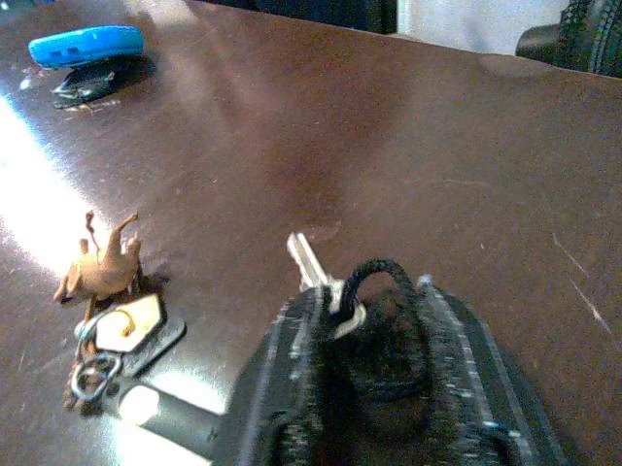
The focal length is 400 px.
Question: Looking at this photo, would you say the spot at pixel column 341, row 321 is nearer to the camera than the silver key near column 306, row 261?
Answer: yes

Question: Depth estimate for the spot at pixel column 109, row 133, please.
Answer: Approximately 24.2 centimetres.

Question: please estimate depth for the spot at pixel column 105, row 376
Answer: It's about 11.9 centimetres away.

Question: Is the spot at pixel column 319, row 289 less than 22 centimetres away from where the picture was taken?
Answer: yes

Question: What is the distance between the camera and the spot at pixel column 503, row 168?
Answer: The depth is 16.2 centimetres.

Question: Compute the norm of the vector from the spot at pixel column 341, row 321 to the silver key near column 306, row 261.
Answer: Roughly 3.6 centimetres in a straight line.

